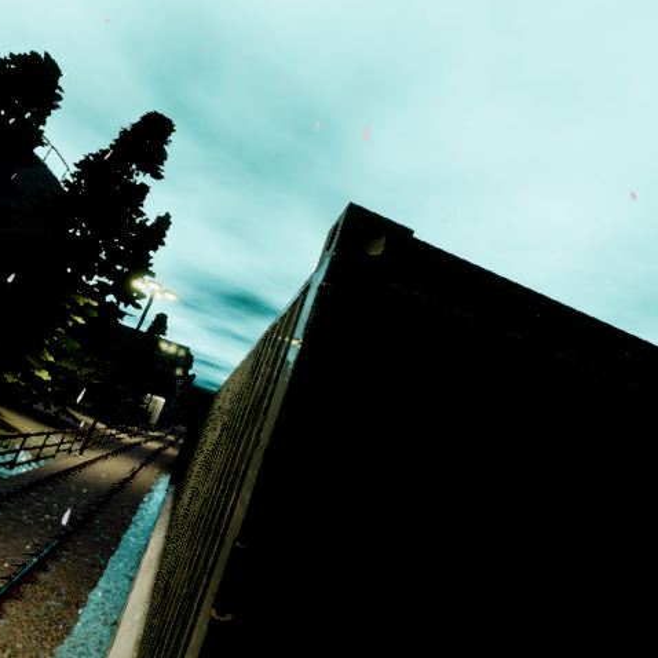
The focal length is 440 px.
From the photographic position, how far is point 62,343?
76.5 ft

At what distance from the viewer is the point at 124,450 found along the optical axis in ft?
103

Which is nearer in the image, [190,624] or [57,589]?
[190,624]

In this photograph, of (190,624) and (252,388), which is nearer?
(190,624)

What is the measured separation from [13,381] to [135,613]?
22.6 meters

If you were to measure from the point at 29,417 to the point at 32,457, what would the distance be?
33.3 feet

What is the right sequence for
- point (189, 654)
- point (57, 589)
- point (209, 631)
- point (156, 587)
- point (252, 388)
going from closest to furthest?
point (209, 631) < point (189, 654) < point (252, 388) < point (156, 587) < point (57, 589)

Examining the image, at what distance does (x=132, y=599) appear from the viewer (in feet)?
15.2

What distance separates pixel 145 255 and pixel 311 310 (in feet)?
113

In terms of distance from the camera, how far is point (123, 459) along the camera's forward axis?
89.4ft

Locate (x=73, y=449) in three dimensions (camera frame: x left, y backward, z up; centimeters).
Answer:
(1384, -2383, -641)

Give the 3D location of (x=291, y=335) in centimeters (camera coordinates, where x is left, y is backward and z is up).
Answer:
(17, -186, -2)

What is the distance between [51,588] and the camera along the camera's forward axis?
784 cm

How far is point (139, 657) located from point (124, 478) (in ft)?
65.2

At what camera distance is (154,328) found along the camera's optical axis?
178 feet

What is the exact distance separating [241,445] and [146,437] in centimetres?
5731

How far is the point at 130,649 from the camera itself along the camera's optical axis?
344 cm

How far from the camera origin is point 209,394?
1401cm

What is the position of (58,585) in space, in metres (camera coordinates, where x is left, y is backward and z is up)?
(4.90, -8.05, -4.59)

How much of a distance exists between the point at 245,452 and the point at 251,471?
0.77m

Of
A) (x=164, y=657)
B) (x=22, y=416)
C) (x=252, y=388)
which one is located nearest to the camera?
(x=164, y=657)

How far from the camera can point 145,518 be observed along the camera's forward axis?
14.9 meters

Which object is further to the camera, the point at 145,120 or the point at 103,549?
the point at 145,120
